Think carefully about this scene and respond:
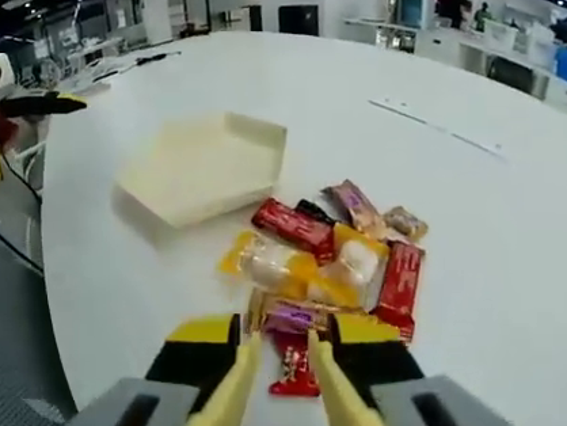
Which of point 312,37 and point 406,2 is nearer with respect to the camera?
point 312,37

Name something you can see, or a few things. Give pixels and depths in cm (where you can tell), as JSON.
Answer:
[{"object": "container", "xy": [197, 167], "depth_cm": 34.1}, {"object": "curved bench", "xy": [536, 265]}]

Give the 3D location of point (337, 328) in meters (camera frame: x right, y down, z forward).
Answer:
(0.019, 0.042, 0.095)

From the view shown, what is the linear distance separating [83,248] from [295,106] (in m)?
0.408

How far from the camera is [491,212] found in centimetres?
26.1

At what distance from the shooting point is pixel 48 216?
0.291m

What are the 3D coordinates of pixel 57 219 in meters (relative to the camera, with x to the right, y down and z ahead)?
(-0.293, 0.015, 0.286)

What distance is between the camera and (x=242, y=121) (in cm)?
38.1

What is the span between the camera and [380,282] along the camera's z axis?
0.211m

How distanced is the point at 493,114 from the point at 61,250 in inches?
30.54

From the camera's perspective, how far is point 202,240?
259 millimetres

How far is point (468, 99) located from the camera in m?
0.526

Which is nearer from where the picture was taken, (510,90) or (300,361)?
(300,361)

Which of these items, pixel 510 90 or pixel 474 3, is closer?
pixel 510 90

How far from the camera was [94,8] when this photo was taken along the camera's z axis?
13.186 feet

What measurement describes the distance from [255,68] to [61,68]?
608.3 centimetres

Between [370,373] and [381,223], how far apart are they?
0.189 meters

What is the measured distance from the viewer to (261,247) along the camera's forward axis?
22.5 centimetres
